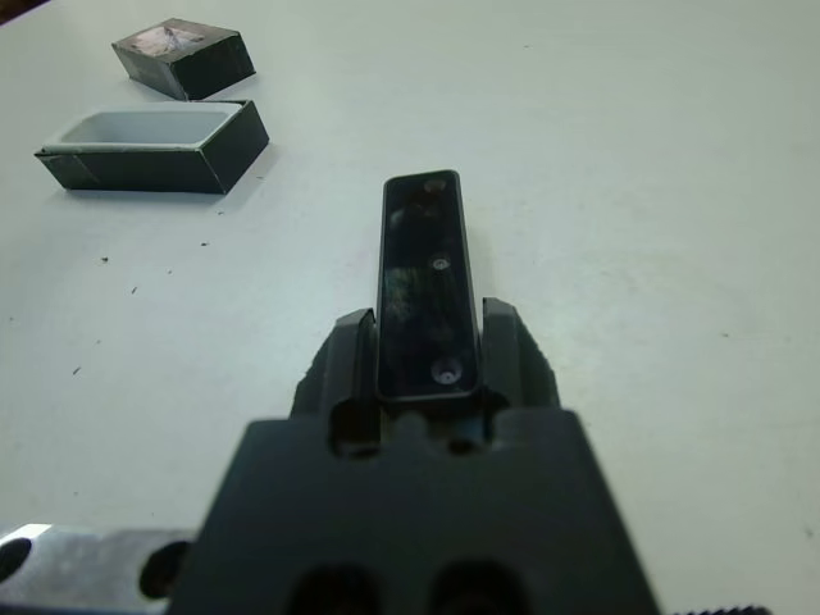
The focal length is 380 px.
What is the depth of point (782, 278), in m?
0.121
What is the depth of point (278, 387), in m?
0.116
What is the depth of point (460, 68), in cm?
23.5
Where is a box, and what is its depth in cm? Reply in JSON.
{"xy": [151, 146], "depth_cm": 17.1}
